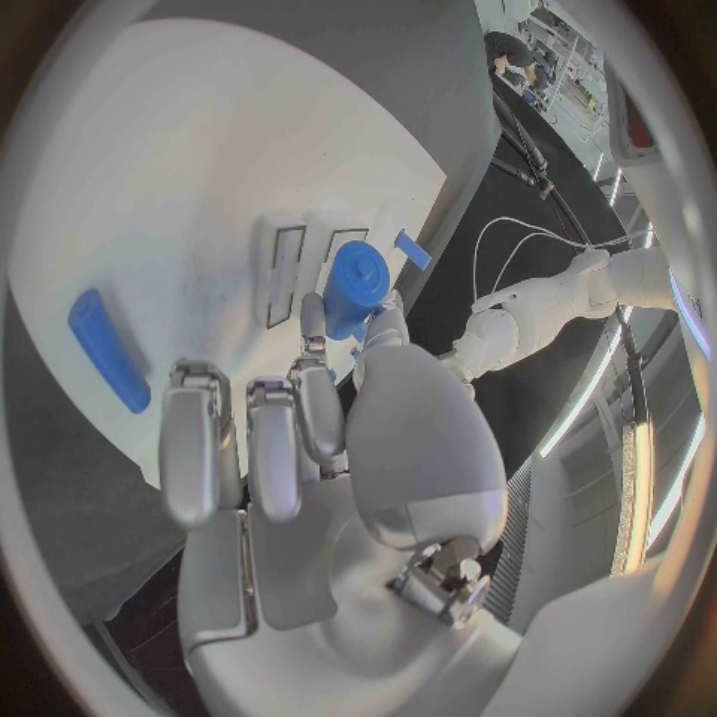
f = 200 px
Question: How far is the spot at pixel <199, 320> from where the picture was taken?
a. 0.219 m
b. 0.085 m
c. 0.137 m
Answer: b.

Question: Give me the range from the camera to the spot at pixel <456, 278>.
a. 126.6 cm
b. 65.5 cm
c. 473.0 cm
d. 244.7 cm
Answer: b.

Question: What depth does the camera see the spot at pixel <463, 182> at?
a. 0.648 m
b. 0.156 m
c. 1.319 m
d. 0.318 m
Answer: d.

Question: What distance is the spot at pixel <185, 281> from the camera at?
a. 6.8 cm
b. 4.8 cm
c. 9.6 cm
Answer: a.

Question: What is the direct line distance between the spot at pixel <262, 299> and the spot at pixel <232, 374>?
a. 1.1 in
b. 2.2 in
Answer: b.

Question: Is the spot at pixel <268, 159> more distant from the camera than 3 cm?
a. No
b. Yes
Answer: b.

